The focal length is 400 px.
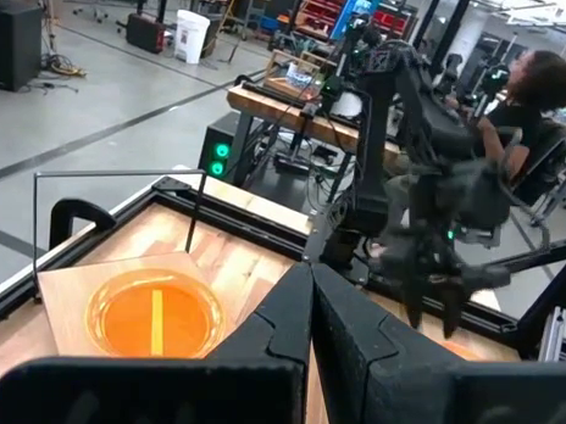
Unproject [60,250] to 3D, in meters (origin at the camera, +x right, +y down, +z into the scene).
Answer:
(-0.315, 0.054, 0.552)

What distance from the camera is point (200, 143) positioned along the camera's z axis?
326.3 cm

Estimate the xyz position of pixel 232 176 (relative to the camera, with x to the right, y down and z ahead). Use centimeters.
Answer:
(-27.9, -19.8, 217.4)

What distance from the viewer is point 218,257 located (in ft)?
2.224

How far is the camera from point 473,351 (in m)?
0.669

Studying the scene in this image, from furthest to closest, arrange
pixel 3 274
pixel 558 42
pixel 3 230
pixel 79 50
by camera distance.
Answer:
1. pixel 79 50
2. pixel 558 42
3. pixel 3 230
4. pixel 3 274

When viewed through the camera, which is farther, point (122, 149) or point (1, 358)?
point (122, 149)

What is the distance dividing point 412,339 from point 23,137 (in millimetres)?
3004

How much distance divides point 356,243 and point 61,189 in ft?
6.606

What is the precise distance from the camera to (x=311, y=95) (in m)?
1.873

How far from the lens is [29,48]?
119.89 inches

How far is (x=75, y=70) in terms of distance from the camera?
364.9cm

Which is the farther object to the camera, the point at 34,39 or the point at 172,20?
the point at 172,20

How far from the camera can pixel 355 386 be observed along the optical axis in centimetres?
6.7

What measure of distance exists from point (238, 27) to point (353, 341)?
5410 mm

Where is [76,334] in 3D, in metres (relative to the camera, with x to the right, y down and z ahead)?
(-0.222, 0.132, 0.418)

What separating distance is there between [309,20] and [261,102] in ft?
6.440

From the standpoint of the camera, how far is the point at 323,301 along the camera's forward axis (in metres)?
0.083

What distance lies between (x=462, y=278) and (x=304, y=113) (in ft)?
4.283

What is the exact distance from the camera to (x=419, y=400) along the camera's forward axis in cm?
4.5

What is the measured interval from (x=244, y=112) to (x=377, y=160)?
3.714ft

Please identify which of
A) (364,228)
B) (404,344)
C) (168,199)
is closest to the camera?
(404,344)

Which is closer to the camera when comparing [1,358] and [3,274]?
[1,358]
